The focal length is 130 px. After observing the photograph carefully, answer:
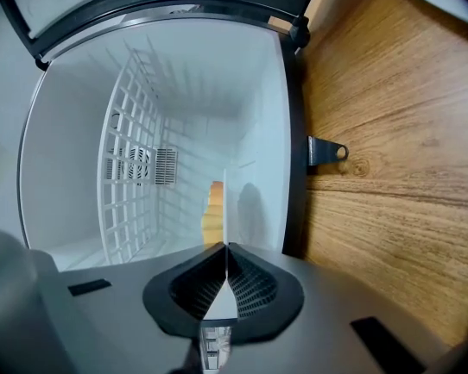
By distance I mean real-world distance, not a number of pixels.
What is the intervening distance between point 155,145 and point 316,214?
347mm

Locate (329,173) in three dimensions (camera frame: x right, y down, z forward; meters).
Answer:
(0.105, -0.014, 0.126)

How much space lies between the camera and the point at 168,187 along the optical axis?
0.978 feet

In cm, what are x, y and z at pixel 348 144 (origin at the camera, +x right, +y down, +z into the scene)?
(11.1, -4.0, 10.0)

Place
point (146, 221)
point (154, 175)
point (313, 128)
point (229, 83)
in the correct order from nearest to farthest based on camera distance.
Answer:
1. point (313, 128)
2. point (229, 83)
3. point (146, 221)
4. point (154, 175)

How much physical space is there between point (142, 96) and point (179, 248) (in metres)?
0.324

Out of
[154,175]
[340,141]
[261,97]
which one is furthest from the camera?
[154,175]

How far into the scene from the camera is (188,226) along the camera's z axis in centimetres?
31.0

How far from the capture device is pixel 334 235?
0.113 metres

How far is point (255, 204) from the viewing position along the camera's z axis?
0.183 metres

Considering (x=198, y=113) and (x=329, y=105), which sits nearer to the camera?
(x=329, y=105)

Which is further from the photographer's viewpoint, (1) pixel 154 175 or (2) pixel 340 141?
(1) pixel 154 175

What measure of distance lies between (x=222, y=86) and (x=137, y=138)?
0.202 meters

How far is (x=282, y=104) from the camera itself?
4.85 inches

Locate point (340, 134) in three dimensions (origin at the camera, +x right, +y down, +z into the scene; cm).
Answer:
(11.0, -5.3, 10.8)

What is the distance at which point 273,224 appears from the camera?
0.449 feet

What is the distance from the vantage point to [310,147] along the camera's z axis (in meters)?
0.124

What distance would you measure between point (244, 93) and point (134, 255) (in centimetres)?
39.8

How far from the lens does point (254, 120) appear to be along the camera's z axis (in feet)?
0.646

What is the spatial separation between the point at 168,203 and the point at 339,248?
0.331 meters

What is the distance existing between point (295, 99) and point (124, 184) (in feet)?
0.895

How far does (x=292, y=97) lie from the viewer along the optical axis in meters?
0.120

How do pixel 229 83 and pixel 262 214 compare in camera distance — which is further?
pixel 229 83
